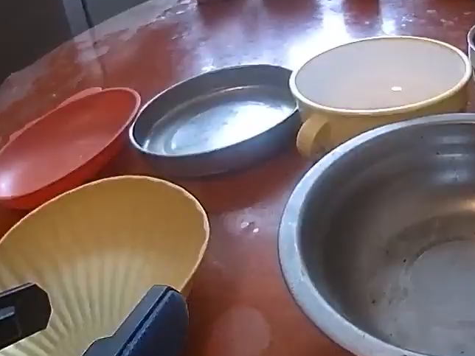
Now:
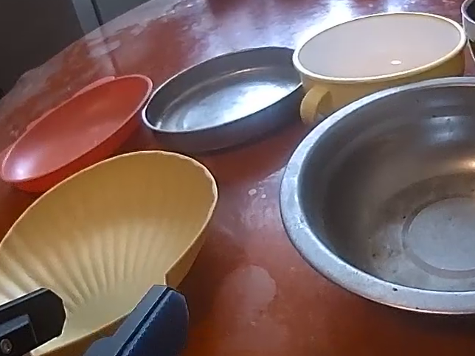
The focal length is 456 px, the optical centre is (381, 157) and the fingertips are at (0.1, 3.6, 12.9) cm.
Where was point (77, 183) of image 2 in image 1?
[60, 206]
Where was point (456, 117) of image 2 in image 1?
[460, 156]
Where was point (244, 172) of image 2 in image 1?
[236, 202]
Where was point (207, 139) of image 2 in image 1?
[197, 164]
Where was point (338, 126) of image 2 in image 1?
[339, 164]
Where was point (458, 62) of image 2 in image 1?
[462, 96]
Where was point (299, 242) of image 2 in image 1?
[297, 294]
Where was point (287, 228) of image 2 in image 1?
[284, 274]
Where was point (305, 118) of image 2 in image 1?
[302, 149]
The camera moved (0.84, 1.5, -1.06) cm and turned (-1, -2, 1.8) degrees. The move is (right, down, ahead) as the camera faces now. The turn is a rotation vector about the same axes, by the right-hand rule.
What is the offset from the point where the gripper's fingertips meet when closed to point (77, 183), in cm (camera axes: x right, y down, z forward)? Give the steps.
Match in image 1: (60, 206)
Lens distortion: too large to triangulate
Estimated depth ≈ 24.1 cm
Right of the camera ≈ -19.2 cm
Down from the camera ≈ 1.7 cm
From the fingertips = (right, down, depth) - fingertips = (-19.2, 1.7, 24.1) - (0.1, 3.6, 12.9) = (-19.3, -1.9, 11.2) cm
If I closed now, would that point be between the fingertips? no
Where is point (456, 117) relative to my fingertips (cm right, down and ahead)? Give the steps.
Match in image 1: (460, 156)
Lens distortion: small
With the camera's turn undone = (460, 156) rotated by (1, 2, -1.8) degrees = (476, 145)
Disparity in y = 145 - 117 = 28 px
Pixels from centre = 145 - 157 = -12 px
Depth = (focal length × move down - pixels from centre × move ahead) / disparity = (456 × 1.5 - (-12) × (-1.06)) / 28 = (684 - 12.72) / 28 = 671.28 / 28 = 24.0 cm
Right of the camera = (x - centre x) × depth / focal length = (456 - 381) × 24.0 / 456 = 3.9 cm
Down from the camera = (y - centre y) × depth / focal length = (117 - 157) × 24.0 / 456 = -2.1 cm
From the fingertips = (right, down, depth) - fingertips = (3.9, -2.1, 24.0) - (0.1, 3.6, 12.9) = (3.8, -5.7, 11.1) cm
If I closed now, would that point be between the fingertips? no
